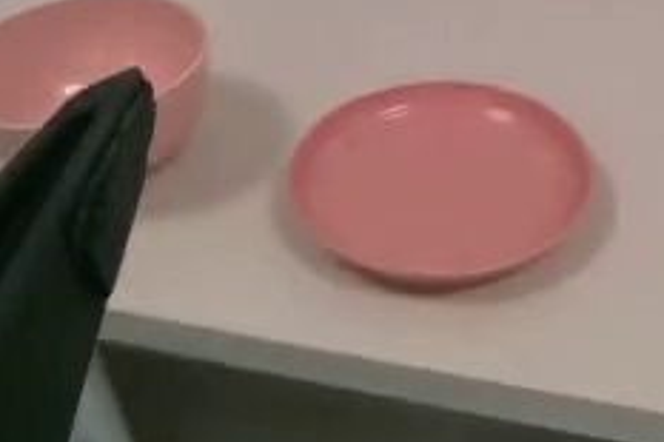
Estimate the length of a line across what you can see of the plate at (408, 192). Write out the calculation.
Actual span: about 16.5 cm
Opposite edges: (297, 221), (588, 148)
Span in pixels = sqrt((588 - 297)^2 + (221 - 148)^2) = 300 px
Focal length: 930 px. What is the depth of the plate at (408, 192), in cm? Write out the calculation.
Depth = focal length * actual span / span in pixels = 930 * 16.5 / 300 = 51.1 cm
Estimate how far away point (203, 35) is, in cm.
53.6
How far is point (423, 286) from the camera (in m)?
0.473
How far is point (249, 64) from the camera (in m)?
0.644
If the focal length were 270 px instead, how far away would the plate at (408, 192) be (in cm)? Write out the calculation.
Depth = focal length * actual span / span in pixels = 270 * 16.5 / 300 = 14.8 cm
